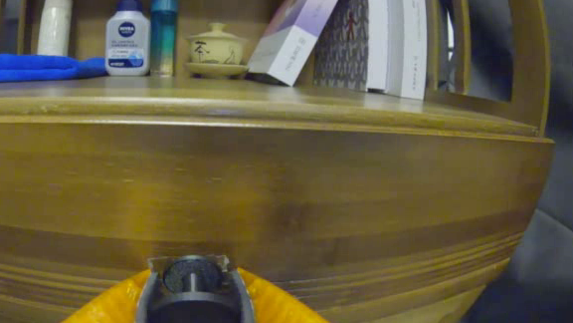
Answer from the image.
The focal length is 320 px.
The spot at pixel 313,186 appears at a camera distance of 14.9 centimeters.
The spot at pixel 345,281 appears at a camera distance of 18.3 centimeters.
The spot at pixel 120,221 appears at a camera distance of 12.8 centimeters.
